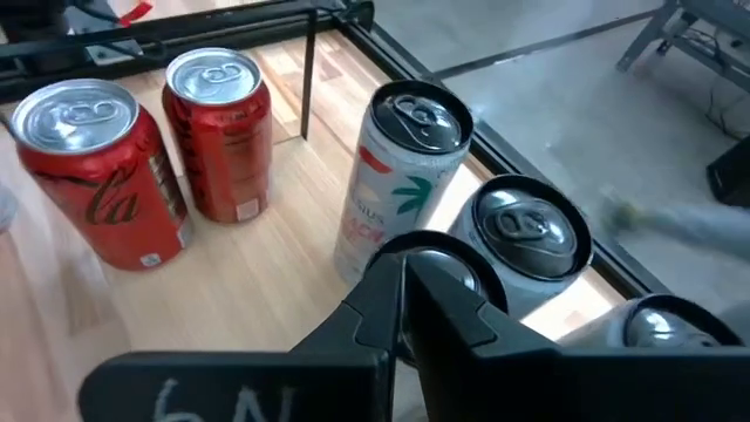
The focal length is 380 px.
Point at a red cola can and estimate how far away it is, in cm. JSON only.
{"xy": [91, 152], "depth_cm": 18.3}
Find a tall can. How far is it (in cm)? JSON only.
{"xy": [417, 124], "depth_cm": 19.0}
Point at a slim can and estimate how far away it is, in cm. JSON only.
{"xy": [658, 321], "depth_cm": 14.7}
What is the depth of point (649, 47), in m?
2.694
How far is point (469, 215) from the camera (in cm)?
16.4
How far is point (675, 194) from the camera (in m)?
1.841
